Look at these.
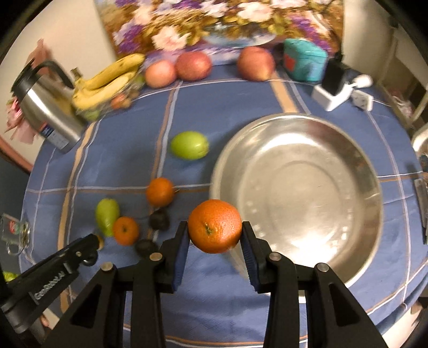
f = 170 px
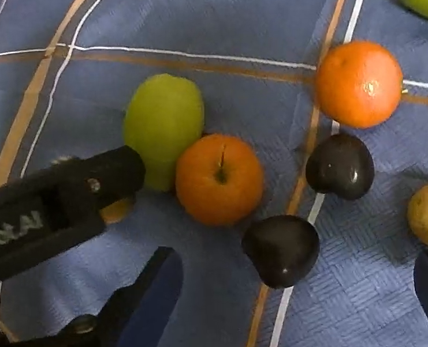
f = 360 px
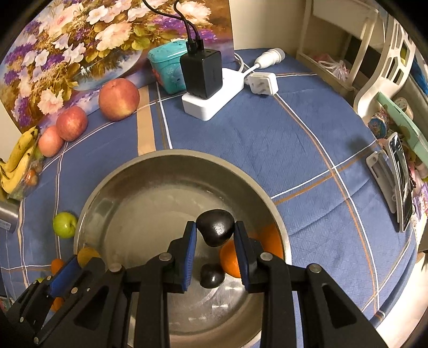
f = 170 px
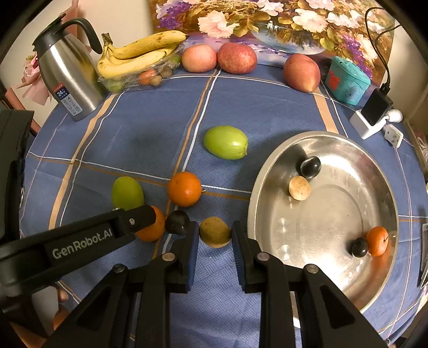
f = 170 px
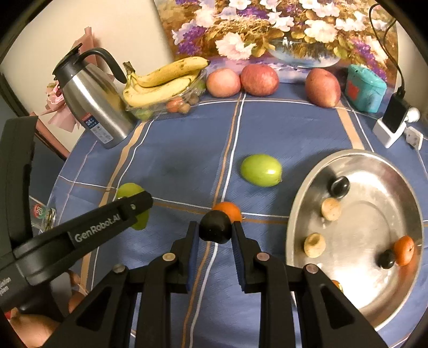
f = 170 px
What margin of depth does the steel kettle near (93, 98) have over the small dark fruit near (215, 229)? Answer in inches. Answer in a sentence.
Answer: I'd say 5.1 inches.
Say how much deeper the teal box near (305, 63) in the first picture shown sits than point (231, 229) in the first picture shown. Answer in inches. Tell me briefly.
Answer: About 4.7 inches.
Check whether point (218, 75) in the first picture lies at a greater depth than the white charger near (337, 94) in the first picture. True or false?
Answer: true
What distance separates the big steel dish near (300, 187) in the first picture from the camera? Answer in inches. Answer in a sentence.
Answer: That's 7.3 inches.
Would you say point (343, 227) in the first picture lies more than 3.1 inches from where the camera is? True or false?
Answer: true
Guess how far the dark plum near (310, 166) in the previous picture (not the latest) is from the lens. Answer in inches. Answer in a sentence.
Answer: I'd estimate 6.4 inches.
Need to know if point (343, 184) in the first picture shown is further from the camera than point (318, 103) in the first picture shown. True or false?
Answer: false
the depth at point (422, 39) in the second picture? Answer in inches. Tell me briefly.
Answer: Close to 5.4 inches.
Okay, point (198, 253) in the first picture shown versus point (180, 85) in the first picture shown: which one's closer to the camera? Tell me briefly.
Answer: Point (198, 253) in the first picture shown.
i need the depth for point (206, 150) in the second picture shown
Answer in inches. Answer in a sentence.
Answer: It's 5.4 inches away.
